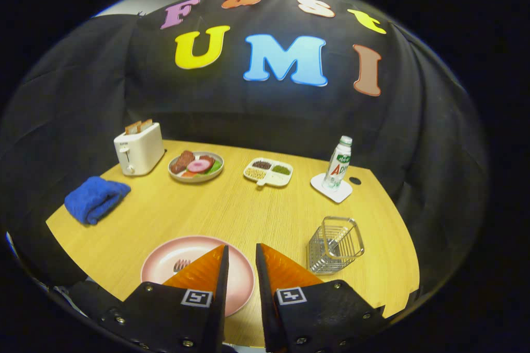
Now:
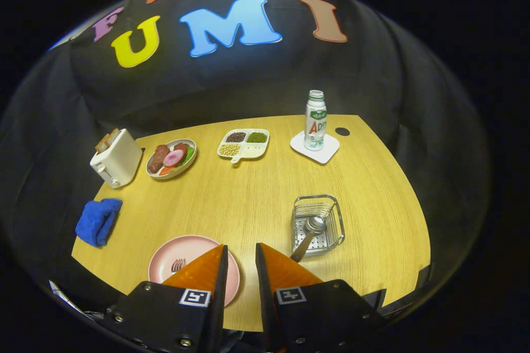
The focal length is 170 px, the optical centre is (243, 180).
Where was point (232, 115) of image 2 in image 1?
[260, 145]
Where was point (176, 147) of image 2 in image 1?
[202, 157]
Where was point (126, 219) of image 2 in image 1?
[130, 207]
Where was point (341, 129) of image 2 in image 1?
[354, 178]
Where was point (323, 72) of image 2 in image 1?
[351, 123]
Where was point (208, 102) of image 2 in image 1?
[243, 126]
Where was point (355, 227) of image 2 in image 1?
[360, 258]
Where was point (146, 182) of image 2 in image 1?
[163, 179]
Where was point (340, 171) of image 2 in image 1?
[350, 212]
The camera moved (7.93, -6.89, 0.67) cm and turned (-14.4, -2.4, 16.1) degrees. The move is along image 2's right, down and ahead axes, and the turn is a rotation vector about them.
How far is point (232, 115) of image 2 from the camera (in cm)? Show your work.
Same point in image 1: (260, 145)
Lens distortion: too large to triangulate
Depth by eye ≈ 74.6 cm
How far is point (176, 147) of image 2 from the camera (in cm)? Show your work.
Same point in image 1: (202, 157)
Lens distortion: too large to triangulate
Depth by eye ≈ 60.3 cm
